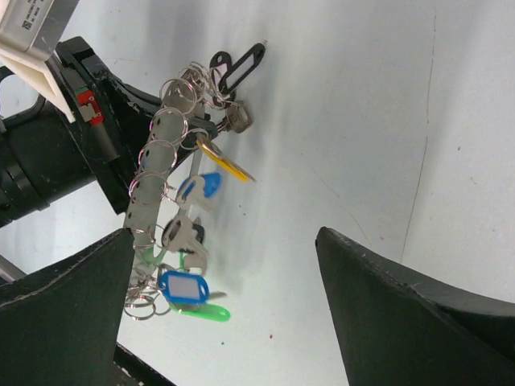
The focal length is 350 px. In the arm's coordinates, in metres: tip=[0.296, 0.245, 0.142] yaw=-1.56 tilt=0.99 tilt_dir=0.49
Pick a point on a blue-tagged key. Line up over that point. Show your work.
Blue-tagged key: pixel (184, 289)
Where the gripper would land: (325, 210)
Offset right in the image ~ -0.043 m
Offset up in the image ~ -0.039 m
Image right, in the arm's axes = (cos(yaw), sin(yaw)) = (cos(-1.56), sin(-1.56)) = (0.011, -1.000)
Image up, in the arm's axes = (-sin(yaw), cos(yaw)) = (1.000, 0.011)
Move = offset right * image right + offset up * image up = -0.043 * (0.011, -1.000) + (-0.039) * (1.000, 0.011) = (-0.039, 0.043) m
Target = tip + move = (0.296, 0.245) + (-0.039, 0.043) = (0.257, 0.288) m
Distance to move = sqrt((-0.039)**2 + 0.043**2) = 0.058 m
Lined up before the move (within 0.02 m)? 0.058 >= 0.02, so no
